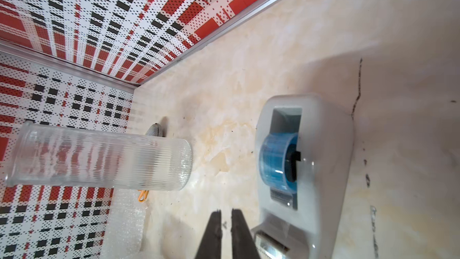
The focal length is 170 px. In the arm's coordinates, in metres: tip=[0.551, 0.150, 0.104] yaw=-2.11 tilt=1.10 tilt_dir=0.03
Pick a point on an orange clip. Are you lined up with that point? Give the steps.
Orange clip: at (143, 198)
Going straight down, the gripper lands at: (280, 220)
Gap right in the picture ≈ -0.384 m
Gap up in the picture ≈ 0.019 m
Picture right, in the arm's axes = (cos(yaw), sin(yaw)) = (cos(-2.11), sin(-2.11)) = (-0.513, -0.858)
Picture up, in the arm's axes = (-sin(yaw), cos(yaw)) = (0.858, -0.513)
Move = gap right × picture right + gap up × picture up = -0.384 × (-0.513, -0.858) + 0.019 × (0.858, -0.513) = (0.213, 0.320) m
Goal = tip + move = (0.551, 0.150) + (0.213, 0.320) = (0.764, 0.470) m
Length of the move = √(0.213² + 0.320²) = 0.384 m
Lined up (within 0.02 m)? 0.384 ≥ 0.02, so no
